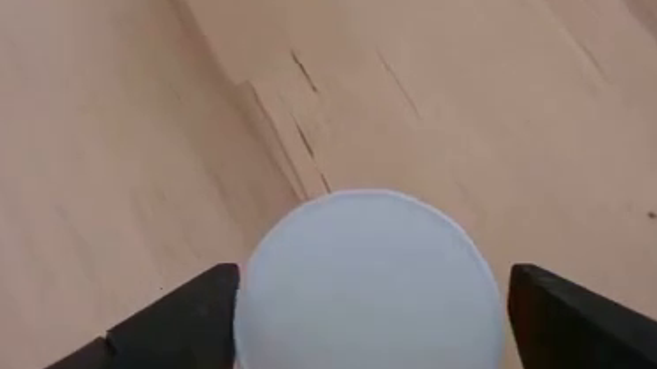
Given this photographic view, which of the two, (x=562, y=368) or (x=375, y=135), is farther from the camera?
(x=375, y=135)

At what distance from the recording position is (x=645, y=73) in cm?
16.3

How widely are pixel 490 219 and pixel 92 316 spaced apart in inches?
4.65

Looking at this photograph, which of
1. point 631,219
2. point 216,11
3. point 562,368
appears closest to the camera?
point 562,368

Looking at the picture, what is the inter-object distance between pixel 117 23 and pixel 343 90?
0.078 metres

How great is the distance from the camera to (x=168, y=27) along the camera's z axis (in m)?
0.183

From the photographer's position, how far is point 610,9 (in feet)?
0.550

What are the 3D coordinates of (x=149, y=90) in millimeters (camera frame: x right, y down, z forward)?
(-56, -29, 179)

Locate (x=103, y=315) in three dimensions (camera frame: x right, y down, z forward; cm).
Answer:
(-6.6, 3.8, 16.6)

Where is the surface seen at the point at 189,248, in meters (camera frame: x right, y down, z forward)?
(-0.041, 0.019, 0.168)

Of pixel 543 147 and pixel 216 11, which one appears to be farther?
pixel 216 11

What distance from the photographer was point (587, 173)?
159mm

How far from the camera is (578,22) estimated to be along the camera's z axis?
168 millimetres

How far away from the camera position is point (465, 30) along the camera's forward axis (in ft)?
0.562

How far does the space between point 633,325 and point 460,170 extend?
8.9cm

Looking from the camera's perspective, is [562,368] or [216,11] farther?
[216,11]

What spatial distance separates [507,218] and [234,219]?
0.078 metres

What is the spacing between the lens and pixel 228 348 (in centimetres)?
9.4

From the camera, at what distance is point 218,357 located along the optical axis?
0.089 m

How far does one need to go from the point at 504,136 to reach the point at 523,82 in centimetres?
1.8

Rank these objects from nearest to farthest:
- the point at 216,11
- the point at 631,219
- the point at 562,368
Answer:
the point at 562,368 < the point at 631,219 < the point at 216,11

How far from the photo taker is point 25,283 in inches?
6.73

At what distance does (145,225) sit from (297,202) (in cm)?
4.6
